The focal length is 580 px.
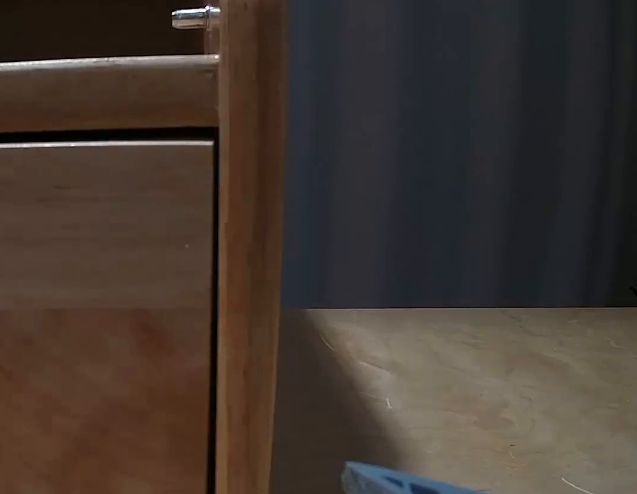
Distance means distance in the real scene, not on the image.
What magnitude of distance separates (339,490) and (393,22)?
0.877 m

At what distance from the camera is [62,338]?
122 millimetres

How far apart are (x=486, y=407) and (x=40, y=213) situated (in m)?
0.307

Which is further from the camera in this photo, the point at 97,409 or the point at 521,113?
the point at 521,113

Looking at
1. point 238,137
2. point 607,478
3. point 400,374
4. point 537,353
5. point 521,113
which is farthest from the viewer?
point 521,113

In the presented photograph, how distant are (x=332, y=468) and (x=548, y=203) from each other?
3.106 feet

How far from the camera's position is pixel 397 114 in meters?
1.019

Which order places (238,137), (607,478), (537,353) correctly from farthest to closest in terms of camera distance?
1. (537,353)
2. (607,478)
3. (238,137)

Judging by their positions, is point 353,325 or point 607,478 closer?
point 607,478

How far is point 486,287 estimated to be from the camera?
111.9cm

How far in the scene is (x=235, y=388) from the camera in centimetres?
13.2

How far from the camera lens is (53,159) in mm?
113

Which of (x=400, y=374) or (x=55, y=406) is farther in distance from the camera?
(x=400, y=374)

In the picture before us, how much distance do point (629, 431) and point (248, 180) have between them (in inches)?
12.34

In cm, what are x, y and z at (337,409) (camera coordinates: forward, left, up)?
(33.8, -1.4, -9.2)

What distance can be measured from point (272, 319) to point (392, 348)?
323 mm

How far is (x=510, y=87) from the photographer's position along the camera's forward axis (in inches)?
41.68

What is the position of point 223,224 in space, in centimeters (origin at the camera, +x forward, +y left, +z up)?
(12.4, 1.9, 0.5)

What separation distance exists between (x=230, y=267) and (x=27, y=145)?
50 mm

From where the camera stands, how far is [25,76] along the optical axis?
10.9cm

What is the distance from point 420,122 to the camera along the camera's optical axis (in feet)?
3.385

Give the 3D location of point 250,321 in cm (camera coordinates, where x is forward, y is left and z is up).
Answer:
(12.9, 1.4, -1.6)

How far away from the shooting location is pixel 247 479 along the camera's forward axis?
139mm
